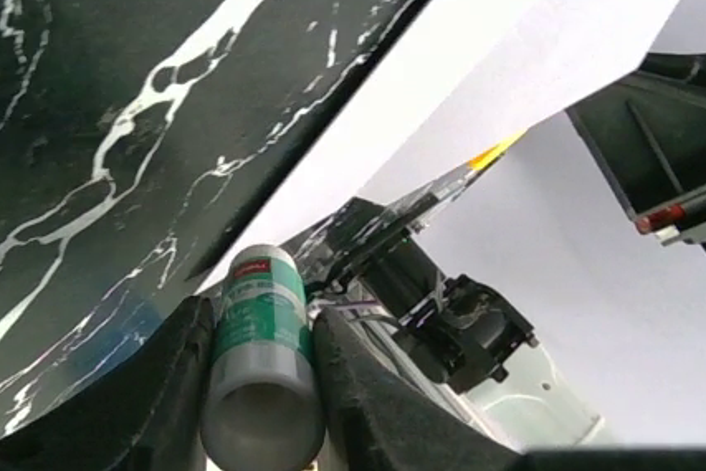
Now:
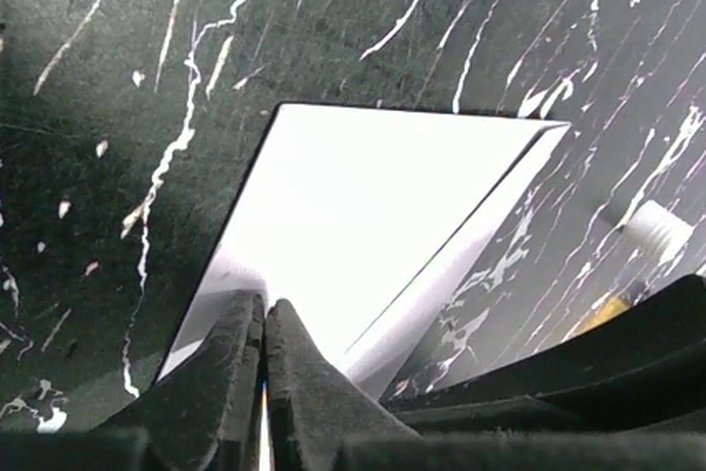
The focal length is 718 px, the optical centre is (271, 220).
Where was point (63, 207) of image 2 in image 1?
moved
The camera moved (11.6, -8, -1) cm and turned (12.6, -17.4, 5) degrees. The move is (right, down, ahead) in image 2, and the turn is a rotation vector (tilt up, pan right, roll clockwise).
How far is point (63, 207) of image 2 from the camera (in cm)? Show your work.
Same point in image 1: it moved, so can't triangulate
Estimated depth ≈ 10.2 cm
